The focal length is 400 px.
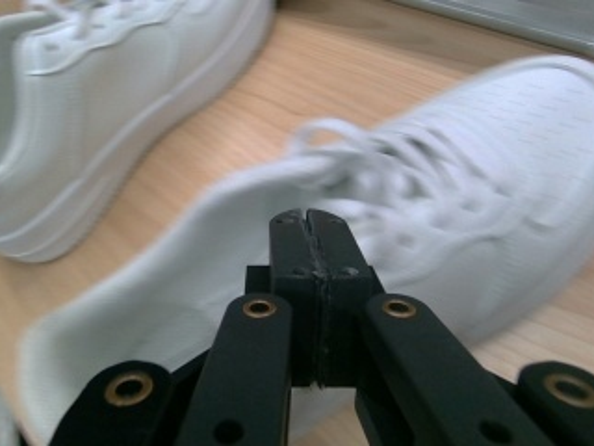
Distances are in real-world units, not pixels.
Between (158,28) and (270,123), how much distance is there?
0.09 m

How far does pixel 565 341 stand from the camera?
0.19m

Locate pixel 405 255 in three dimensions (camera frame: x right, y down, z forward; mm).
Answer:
(34, 10, 127)

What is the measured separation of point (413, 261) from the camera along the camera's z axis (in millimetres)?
127

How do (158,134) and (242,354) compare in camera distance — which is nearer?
(242,354)

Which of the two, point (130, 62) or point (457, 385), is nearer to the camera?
point (457, 385)

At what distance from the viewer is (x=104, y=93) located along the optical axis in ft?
0.76

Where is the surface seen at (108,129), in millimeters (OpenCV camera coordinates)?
(-117, -58, 242)

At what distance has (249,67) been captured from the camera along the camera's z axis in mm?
305

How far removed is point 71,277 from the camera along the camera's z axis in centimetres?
25.6

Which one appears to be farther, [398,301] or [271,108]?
[271,108]

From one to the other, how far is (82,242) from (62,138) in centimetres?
7.8

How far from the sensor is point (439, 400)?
53mm

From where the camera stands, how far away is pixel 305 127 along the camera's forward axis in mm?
267

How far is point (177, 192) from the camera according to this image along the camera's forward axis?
0.880 feet

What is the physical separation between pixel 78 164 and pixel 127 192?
45 mm

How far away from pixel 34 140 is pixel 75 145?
0.02 m
